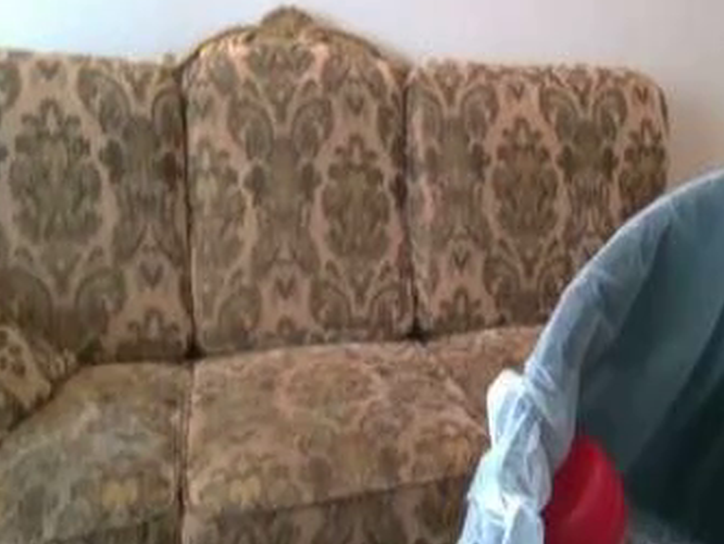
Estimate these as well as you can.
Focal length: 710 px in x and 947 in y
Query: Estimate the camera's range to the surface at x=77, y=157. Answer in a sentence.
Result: That's 166 centimetres.
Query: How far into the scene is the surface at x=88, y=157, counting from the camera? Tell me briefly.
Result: 167 centimetres from the camera.
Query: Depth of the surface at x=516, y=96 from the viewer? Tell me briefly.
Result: Around 184 centimetres.
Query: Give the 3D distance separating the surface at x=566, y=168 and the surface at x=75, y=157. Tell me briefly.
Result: ~118 centimetres
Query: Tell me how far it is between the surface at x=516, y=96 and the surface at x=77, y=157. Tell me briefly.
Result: 105 centimetres
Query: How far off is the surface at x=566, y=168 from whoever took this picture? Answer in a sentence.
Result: Its depth is about 184 centimetres.
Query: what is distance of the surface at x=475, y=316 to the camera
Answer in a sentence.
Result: That's 180 centimetres.
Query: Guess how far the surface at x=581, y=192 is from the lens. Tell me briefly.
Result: Estimated at 185 centimetres.
